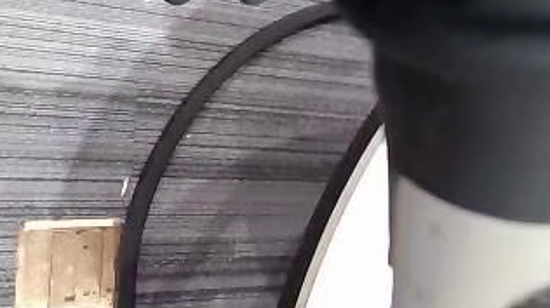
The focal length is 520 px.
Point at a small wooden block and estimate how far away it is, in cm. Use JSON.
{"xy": [65, 256], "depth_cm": 56.1}
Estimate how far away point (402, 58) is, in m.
0.063
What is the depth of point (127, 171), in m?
0.583
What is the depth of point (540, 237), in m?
0.065
